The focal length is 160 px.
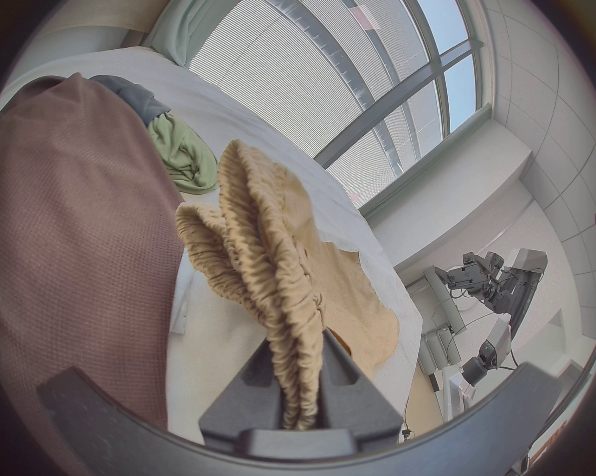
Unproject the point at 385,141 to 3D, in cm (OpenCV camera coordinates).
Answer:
(91.2, -100.0, 143.3)

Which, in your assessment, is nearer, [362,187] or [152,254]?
[152,254]

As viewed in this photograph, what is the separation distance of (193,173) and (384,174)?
84.23 inches

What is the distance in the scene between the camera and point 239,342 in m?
0.12

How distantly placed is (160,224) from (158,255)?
0.097 feet

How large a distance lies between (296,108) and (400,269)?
236.1 cm

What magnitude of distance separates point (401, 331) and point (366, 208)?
1.86 meters

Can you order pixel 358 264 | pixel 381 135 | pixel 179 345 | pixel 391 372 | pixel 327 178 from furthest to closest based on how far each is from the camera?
pixel 381 135 → pixel 327 178 → pixel 358 264 → pixel 391 372 → pixel 179 345

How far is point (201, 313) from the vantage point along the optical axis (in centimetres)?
11.8

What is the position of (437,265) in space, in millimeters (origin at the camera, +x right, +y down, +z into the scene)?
(2140, 424, 2028)

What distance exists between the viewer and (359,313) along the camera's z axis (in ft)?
0.93

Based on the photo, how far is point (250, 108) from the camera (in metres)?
0.92

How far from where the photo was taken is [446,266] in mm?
1947

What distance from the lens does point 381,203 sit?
2.03 meters

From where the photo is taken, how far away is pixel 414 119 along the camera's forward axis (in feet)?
4.16

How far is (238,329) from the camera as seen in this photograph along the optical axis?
13.3 cm

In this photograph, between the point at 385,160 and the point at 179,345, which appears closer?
the point at 179,345

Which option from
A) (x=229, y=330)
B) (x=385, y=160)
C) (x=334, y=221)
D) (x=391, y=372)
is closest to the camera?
(x=229, y=330)

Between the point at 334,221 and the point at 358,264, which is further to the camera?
the point at 334,221

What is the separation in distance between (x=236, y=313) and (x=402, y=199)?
2.35 m

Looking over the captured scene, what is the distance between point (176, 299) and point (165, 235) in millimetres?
52

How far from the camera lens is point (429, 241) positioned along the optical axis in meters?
1.66

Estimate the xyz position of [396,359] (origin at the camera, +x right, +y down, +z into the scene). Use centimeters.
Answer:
(24.7, 30.5, 31.4)
